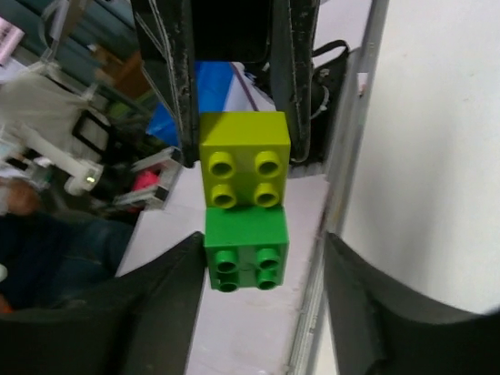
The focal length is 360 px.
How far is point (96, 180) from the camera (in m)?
1.045
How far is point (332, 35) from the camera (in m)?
0.658
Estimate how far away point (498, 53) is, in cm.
39.1
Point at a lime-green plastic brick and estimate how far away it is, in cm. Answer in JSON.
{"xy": [245, 146], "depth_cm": 12.1}
